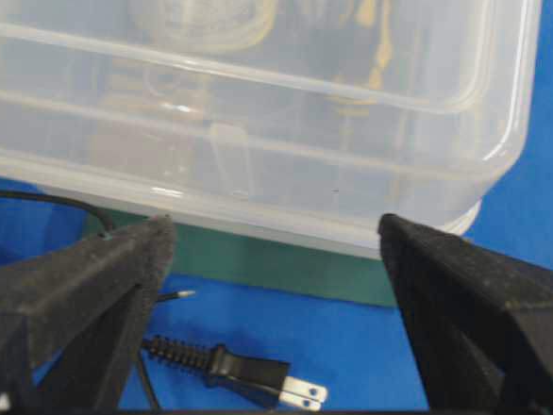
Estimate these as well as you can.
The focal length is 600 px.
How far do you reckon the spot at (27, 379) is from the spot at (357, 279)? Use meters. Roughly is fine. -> 0.19 meters
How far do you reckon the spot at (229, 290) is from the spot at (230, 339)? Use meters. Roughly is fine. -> 0.02 meters
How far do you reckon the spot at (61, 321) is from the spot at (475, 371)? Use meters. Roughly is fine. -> 0.08 meters
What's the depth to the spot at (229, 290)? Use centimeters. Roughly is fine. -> 27 centimeters
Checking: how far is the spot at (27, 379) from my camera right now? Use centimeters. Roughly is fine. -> 9 centimeters
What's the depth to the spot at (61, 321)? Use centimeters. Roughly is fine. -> 10 centimeters
